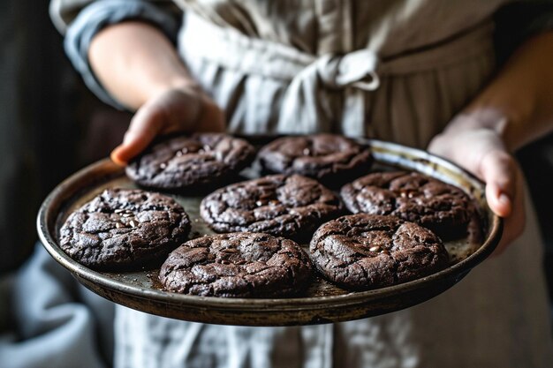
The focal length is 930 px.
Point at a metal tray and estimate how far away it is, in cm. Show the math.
Pixel: (274, 308)
Edges: (51, 255), (493, 248)
Span in the image = √((493 − 51)² + (255 − 248)²) = 442 px
Real span ≈ 30.0 cm
Distance from the camera = focal length × real span / span in the image = 930 × 30.0 / 442 = 63.1 cm
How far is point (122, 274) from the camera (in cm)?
67.3
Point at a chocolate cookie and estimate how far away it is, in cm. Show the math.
Pixel: (237, 266)
Edges: (161, 268), (311, 265)
Span in the image = √((311 − 161)² + (268 − 265)²) = 150 px
Real span ≈ 10.6 cm
Distance from the camera = focal length × real span / span in the image = 930 × 10.6 / 150 = 65.7 cm
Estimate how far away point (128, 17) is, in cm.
95.7
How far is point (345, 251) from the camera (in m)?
0.676
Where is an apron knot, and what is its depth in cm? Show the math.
Pixel: (349, 70)
Edges: (316, 69), (375, 71)
Span in the image = √((375 − 316)² + (71 − 69)²) = 59 px
Real span ≈ 5.4 cm
Distance from the camera = focal length × real span / span in the image = 930 × 5.4 / 59 = 85.1 cm
